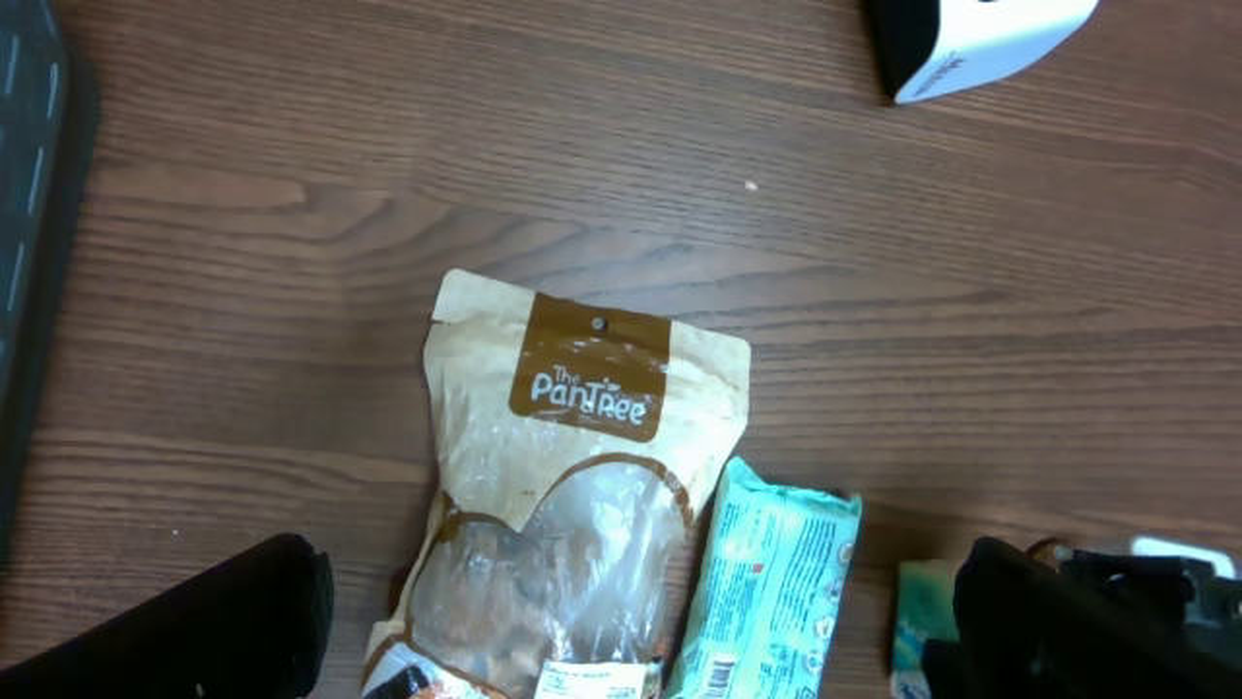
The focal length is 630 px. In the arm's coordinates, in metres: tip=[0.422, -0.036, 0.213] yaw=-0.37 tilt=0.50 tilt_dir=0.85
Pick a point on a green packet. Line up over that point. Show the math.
Green packet: pixel (765, 604)
Going straight down, the gripper lands at: (542, 431)
Offset right in the picture ≈ 0.110 m
Offset up in the picture ≈ -0.088 m
Picture right, in the arm's axes = (cos(yaw), sin(yaw)) = (cos(-0.37), sin(-0.37)) = (0.932, -0.362)
Picture up, in the arm's axes = (-sin(yaw), cos(yaw)) = (0.362, 0.932)
Move = offset right × picture right + offset up × picture up = 0.110 × (0.932, -0.362) + (-0.088) × (0.362, 0.932) = (0.071, -0.122) m
Target = tip + move = (0.422, -0.036) + (0.071, -0.122) = (0.493, -0.158) m
Distance to move = √(0.071² + (-0.122)²) = 0.141 m
Lined up before moving (within 0.02 m)? 0.141 ≥ 0.02, so no
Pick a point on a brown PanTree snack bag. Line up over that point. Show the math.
Brown PanTree snack bag: pixel (592, 397)
Going straight down, the gripper lands at: (542, 431)
Offset right in the picture ≈ 0.023 m
Offset up in the picture ≈ 0.015 m
Picture right, in the arm's axes = (cos(yaw), sin(yaw)) = (cos(-0.37), sin(-0.37)) = (0.932, -0.362)
Picture up, in the arm's axes = (-sin(yaw), cos(yaw)) = (0.362, 0.932)
Move = offset right × picture right + offset up × picture up = 0.023 × (0.932, -0.362) + 0.015 × (0.362, 0.932) = (0.027, 0.006) m
Target = tip + move = (0.422, -0.036) + (0.027, 0.006) = (0.449, -0.030) m
Distance to move = √(0.027² + 0.006²) = 0.028 m
Lined up before moving (within 0.02 m)? 0.028 ≥ 0.02, so no
